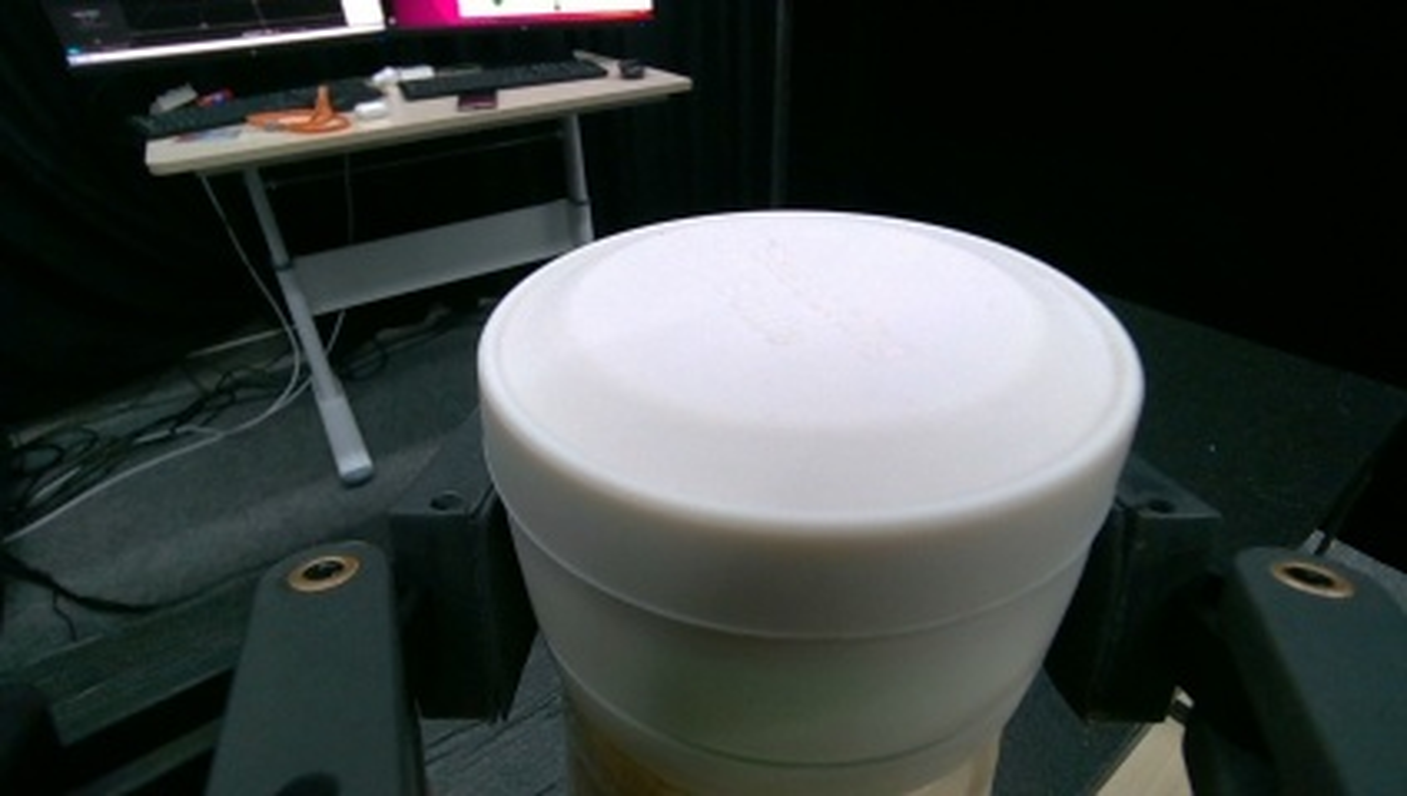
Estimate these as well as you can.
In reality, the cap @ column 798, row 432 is 2.2 in wide.
